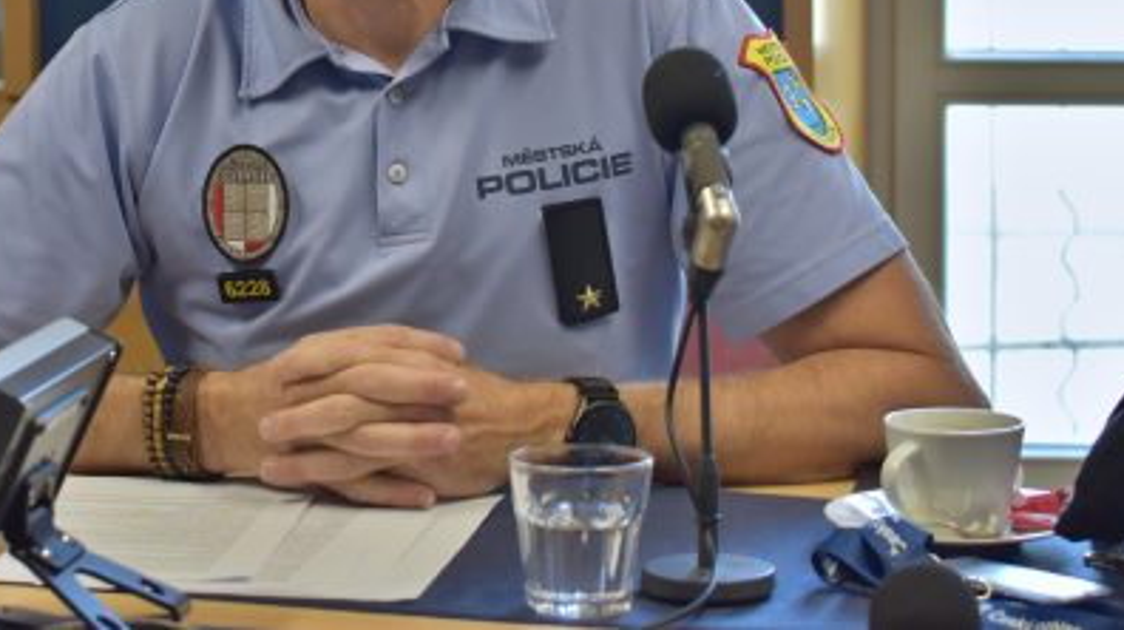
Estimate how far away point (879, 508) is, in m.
1.358
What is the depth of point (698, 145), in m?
1.195
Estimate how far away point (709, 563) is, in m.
1.251
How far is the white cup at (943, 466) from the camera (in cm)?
135.5
